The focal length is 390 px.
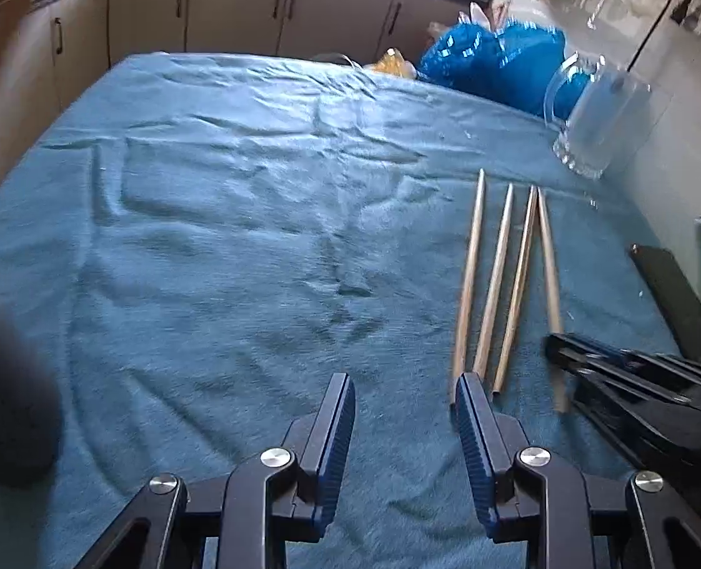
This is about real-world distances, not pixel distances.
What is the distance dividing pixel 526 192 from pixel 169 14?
4.675ft

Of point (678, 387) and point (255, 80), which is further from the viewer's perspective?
point (255, 80)

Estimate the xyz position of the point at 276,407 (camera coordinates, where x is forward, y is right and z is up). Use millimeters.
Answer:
(176, -37, -59)

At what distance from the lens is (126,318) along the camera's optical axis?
187 millimetres

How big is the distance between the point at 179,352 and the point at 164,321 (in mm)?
21

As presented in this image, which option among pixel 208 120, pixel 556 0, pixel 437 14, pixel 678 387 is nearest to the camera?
pixel 678 387

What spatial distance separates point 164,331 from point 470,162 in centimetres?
31.2

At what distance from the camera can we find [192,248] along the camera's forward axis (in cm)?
22.6

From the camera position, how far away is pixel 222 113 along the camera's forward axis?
0.329 m

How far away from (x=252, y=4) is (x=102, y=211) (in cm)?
125.5

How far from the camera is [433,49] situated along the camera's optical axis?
2.402ft

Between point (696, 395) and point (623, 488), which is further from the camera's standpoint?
point (696, 395)

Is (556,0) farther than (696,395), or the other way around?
(556,0)

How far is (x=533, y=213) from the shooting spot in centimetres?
32.0

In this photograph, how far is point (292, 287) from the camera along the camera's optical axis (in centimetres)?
22.3

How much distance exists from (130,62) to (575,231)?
0.577m

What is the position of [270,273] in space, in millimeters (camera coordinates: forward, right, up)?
(225, -48, 6)

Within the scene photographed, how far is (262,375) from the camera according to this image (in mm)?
186

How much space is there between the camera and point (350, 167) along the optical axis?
1.012ft

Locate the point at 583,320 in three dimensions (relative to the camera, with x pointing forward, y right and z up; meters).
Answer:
(0.252, 0.176, -0.028)

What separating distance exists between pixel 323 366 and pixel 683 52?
0.710 meters

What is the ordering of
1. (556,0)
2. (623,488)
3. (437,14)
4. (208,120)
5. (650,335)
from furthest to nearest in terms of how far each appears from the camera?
(437,14), (556,0), (208,120), (650,335), (623,488)

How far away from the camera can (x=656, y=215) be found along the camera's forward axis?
0.466 meters
